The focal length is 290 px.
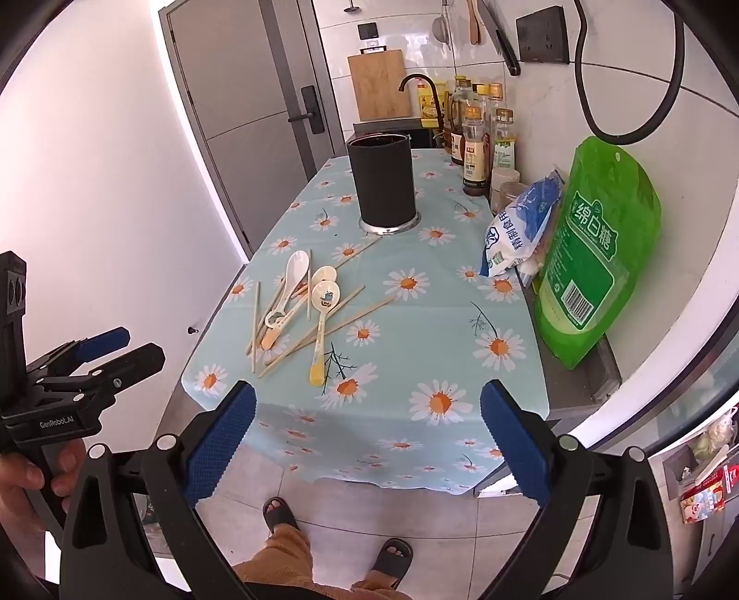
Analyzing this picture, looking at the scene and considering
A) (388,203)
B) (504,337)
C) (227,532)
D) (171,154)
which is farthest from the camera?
(171,154)

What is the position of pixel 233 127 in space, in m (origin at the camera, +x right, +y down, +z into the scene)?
(-0.777, -1.052, 1.289)

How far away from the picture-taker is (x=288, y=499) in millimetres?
940

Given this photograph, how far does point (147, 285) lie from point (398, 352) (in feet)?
4.954

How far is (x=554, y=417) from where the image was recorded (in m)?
0.241

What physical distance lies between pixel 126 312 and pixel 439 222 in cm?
147.9

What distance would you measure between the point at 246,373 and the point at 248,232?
178.8cm

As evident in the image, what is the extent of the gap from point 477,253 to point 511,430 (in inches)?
15.30

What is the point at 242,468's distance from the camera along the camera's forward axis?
1052 millimetres

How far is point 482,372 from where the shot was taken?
285mm

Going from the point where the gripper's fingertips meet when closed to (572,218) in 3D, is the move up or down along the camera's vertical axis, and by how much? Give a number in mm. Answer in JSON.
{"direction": "up", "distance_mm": 129}

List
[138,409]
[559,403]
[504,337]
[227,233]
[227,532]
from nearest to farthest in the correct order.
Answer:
[559,403]
[504,337]
[227,532]
[138,409]
[227,233]

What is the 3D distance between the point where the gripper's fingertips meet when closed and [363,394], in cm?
17.4

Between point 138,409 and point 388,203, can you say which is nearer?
point 388,203

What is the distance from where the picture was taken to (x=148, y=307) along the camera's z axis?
121.2cm

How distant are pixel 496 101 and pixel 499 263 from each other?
362 mm

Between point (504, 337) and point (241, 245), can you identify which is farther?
point (241, 245)

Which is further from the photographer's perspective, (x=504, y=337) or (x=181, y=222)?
(x=181, y=222)

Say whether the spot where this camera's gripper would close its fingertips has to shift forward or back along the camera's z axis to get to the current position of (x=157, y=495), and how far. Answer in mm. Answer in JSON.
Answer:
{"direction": "back", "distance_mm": 86}

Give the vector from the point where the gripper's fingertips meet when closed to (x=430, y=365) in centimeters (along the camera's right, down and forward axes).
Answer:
(7.0, 2.9, 17.5)

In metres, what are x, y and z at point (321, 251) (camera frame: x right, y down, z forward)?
(-0.080, -0.099, 0.497)

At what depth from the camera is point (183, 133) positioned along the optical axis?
1.254m

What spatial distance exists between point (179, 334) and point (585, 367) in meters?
1.832

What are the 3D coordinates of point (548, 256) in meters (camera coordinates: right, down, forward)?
(0.235, -0.065, 0.309)

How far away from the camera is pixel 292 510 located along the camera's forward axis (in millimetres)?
905

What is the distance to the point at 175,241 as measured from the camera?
138.0 cm

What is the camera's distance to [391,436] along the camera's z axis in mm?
314
